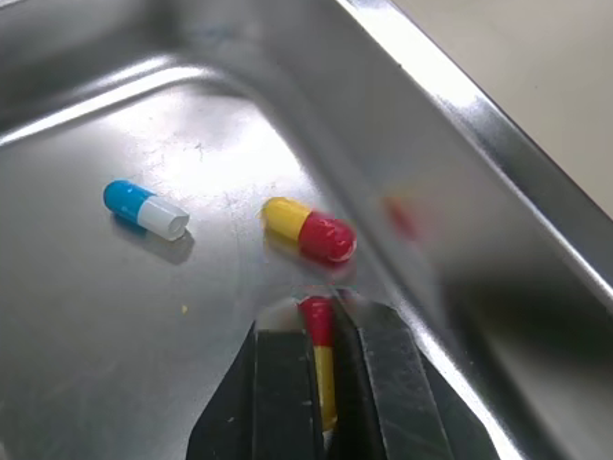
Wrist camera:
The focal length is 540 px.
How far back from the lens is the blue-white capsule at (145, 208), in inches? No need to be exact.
4 inches.

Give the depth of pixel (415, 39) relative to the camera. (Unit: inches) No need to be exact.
4 inches.

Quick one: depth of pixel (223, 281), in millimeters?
106 millimeters.

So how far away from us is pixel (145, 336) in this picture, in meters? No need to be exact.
0.10 meters.

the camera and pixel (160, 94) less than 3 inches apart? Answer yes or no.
No.

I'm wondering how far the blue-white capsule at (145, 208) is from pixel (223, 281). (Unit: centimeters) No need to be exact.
2 centimeters.

